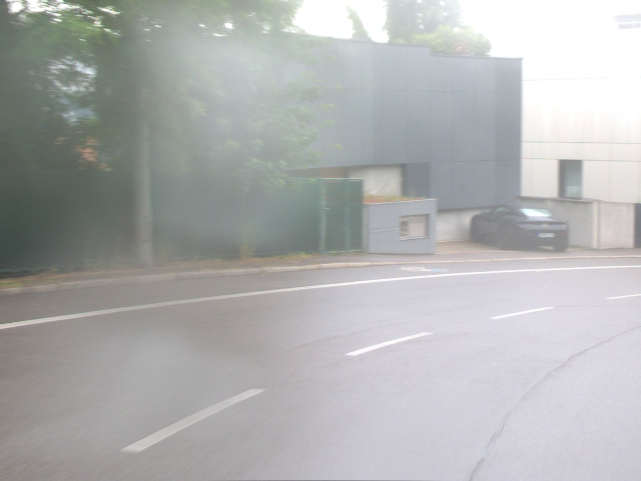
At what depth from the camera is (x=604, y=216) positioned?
134 ft

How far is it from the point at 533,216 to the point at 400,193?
398 cm

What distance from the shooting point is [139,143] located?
26250 mm

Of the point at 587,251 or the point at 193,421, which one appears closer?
the point at 193,421

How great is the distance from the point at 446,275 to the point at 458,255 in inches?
265

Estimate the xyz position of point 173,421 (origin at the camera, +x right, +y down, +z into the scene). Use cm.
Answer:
(-103, 126, 965)

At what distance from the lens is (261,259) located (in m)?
28.6

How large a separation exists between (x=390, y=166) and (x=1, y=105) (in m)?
20.0

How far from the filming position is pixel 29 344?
14.0 meters

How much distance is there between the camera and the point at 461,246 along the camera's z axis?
130ft

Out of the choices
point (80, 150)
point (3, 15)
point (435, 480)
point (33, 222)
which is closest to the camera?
point (435, 480)

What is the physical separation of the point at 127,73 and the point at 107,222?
268cm

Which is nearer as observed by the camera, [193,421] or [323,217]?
[193,421]

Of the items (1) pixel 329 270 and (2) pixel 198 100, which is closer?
(2) pixel 198 100

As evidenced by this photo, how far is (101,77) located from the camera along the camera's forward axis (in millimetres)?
24099

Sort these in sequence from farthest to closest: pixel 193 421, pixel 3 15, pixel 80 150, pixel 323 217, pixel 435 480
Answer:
1. pixel 323 217
2. pixel 80 150
3. pixel 3 15
4. pixel 193 421
5. pixel 435 480

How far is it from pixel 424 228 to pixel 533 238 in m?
5.45

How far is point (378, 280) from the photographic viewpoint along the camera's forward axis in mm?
25705

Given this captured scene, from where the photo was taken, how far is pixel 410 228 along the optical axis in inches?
1331

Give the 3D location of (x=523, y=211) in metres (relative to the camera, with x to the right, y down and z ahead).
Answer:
(5.83, -0.81, 39.38)

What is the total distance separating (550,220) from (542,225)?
250 mm

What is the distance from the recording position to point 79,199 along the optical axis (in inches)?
933

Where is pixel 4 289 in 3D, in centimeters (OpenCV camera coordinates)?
(-443, 68, 1925)
